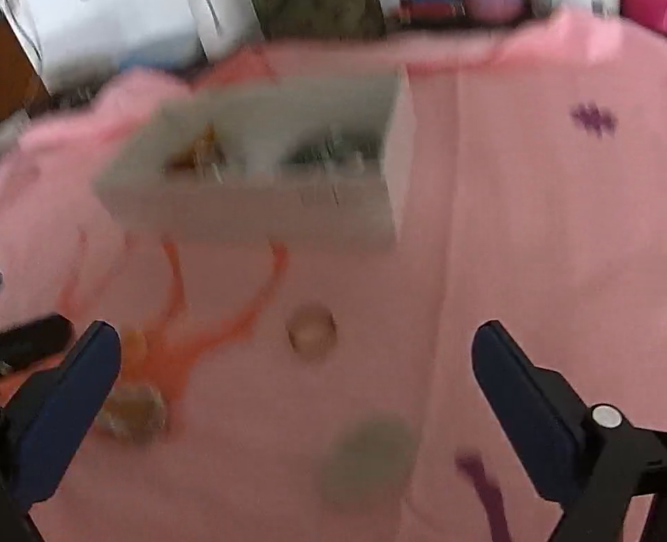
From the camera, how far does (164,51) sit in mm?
469

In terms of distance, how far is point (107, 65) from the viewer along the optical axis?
556 mm

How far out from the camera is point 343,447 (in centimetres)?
15.2

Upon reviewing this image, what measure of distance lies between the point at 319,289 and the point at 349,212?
0.039m

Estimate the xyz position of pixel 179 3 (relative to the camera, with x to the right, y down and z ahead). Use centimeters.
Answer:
(-19.9, -34.6, 45.4)

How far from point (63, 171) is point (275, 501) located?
377mm

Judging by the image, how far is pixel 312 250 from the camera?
219 mm

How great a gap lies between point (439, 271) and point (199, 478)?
5.37 inches

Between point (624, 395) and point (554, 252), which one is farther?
point (554, 252)

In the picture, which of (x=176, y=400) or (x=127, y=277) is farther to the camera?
(x=127, y=277)

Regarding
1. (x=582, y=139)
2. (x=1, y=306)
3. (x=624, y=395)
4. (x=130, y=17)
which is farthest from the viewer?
(x=130, y=17)

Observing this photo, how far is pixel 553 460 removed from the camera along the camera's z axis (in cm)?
7.2

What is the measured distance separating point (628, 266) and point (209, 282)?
0.210 m

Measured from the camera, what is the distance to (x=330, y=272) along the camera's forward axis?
0.207 m

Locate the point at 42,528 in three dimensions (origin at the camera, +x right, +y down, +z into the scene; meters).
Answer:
(-0.130, 0.130, 0.141)

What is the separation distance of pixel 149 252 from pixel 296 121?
0.420ft

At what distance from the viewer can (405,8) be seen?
15.51 inches

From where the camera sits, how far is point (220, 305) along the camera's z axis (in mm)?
210

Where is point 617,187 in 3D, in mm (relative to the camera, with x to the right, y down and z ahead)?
(153, -38, 190)

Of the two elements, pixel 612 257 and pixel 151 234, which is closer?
pixel 612 257

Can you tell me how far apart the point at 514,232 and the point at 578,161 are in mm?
68

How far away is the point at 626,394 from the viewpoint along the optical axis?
0.131 meters

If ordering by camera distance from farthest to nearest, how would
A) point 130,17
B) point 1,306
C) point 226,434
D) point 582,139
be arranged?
point 130,17 > point 1,306 > point 582,139 > point 226,434
